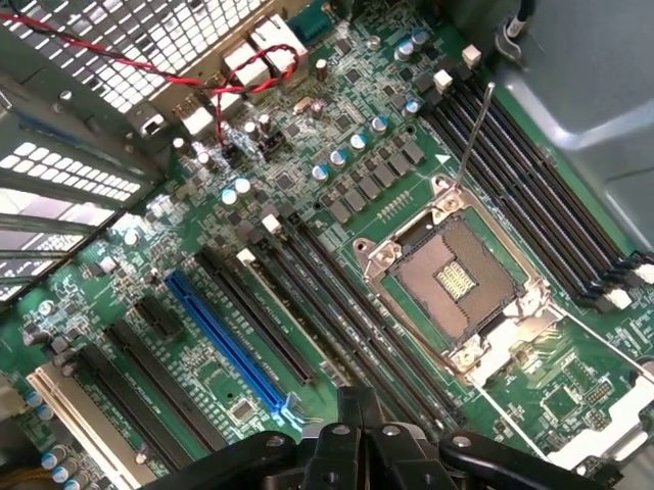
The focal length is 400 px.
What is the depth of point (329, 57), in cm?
22.2
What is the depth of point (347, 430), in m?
0.110
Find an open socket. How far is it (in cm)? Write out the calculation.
Position in the image: (460, 281)
Endpoints: (407, 223), (514, 350)
Span in the image = sqrt((514 - 407)^2 + (350 - 223)^2) = 166 px
True span ≈ 8.9 cm
Depth = focal length * true span / span in the image = 400 * 8.9 / 166 = 21.4 cm
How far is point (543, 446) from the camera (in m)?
0.223
